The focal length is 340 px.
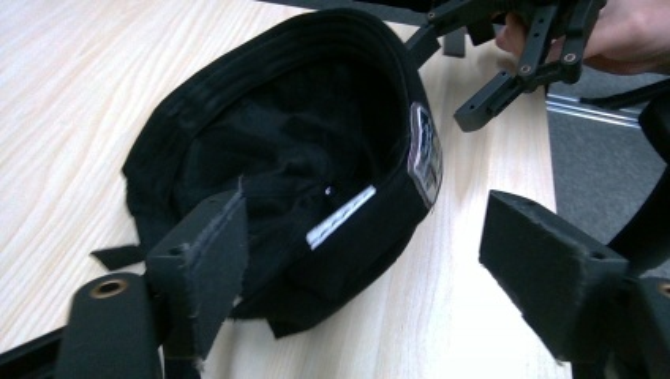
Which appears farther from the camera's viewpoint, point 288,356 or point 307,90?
point 307,90

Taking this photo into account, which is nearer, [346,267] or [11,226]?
[346,267]

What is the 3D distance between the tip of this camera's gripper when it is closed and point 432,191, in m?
0.04

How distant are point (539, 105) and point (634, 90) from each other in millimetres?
1275

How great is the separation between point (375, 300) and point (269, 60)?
0.571 ft

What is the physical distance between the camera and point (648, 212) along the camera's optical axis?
377mm

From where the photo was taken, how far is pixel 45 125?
0.914ft

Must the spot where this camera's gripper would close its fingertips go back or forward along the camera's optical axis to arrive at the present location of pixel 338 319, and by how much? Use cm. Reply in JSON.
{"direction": "forward", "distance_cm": 8.7}

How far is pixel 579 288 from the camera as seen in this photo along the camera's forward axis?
0.217 ft

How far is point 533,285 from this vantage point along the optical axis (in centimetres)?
7.9

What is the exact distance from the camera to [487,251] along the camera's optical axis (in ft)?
0.32

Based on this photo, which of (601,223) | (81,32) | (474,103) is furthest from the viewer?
(601,223)

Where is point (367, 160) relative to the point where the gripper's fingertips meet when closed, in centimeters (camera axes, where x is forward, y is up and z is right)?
(12.6, 2.8, 1.3)

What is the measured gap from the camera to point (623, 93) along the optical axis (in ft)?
3.99

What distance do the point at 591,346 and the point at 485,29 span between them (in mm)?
251

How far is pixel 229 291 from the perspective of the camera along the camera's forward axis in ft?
0.28

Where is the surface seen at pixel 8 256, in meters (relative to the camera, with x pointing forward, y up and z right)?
(0.218, -0.043, -0.209)

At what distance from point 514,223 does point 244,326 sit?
0.17 metres

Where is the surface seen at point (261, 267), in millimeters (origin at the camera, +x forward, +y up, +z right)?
(210, -48, -45)

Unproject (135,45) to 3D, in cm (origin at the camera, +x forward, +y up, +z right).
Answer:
(33.6, 14.3, -19.7)

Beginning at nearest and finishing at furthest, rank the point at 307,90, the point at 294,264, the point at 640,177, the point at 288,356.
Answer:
the point at 294,264 → the point at 288,356 → the point at 307,90 → the point at 640,177

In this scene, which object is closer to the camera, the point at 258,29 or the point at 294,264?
the point at 294,264

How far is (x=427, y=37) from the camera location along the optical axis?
254mm

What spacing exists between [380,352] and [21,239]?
0.24 m

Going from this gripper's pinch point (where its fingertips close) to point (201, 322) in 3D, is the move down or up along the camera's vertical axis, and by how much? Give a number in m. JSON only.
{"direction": "down", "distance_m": 0.020}

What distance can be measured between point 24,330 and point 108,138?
0.14 m

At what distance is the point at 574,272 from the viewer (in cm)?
6.7
